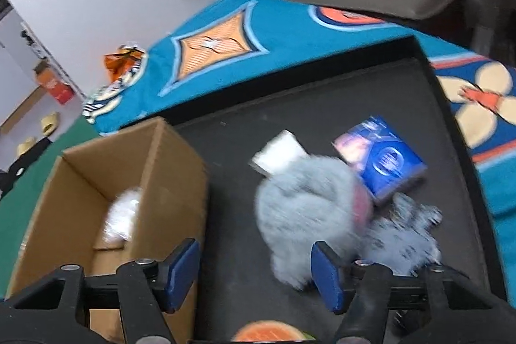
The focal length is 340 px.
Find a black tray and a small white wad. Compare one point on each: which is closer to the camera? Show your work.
Black tray: pixel (469, 155), depth: about 22.0 cm
Small white wad: pixel (276, 153), depth: about 30.2 cm
Comparison: 22.0 < 30.2
Answer: black tray
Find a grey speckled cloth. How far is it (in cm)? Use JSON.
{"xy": [404, 233], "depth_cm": 22.3}
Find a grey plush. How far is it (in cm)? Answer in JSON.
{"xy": [306, 206], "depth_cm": 21.8}
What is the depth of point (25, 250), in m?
0.267
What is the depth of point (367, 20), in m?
0.411
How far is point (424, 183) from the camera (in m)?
0.255
